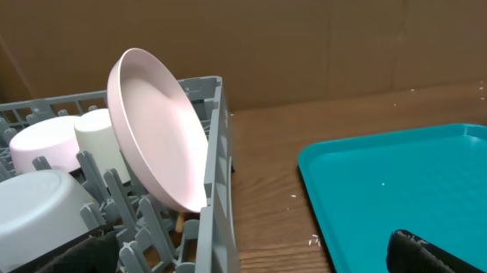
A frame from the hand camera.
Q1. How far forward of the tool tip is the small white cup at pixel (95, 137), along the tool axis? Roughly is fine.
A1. around 23 centimetres

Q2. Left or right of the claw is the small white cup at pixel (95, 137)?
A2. left

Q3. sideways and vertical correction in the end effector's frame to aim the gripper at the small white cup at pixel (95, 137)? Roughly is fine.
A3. 19 centimetres to the left and 7 centimetres down

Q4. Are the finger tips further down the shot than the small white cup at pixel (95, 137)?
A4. yes

